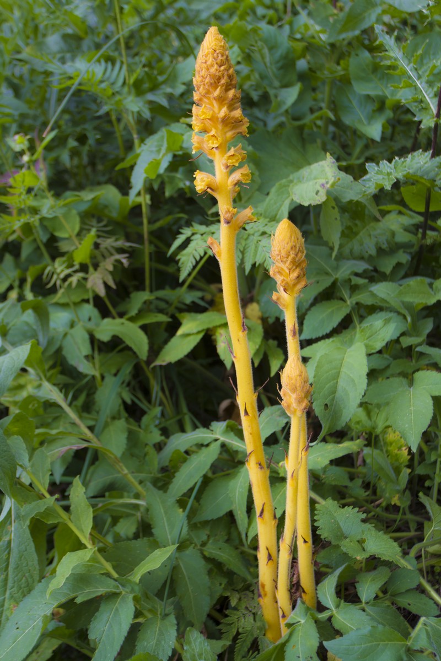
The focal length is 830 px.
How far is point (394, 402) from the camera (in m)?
0.581
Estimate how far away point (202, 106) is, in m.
0.483
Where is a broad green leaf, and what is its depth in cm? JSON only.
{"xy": [339, 385], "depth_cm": 56.6}
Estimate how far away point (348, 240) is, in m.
0.740
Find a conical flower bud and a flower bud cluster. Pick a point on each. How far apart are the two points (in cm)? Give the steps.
Conical flower bud: at (218, 99), depth ≈ 47.2 cm
Flower bud cluster: at (288, 261), depth ≈ 47.4 cm
Gap in the image plane ≈ 10.1 cm
Depth gap = 47.4 − 47.2 = 0.2 cm
Total distance = √(gap in the image plane² + depth gap²) = √(10.1² + 0.2²) = 10.1 cm
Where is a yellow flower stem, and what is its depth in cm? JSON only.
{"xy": [249, 412], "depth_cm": 50.7}
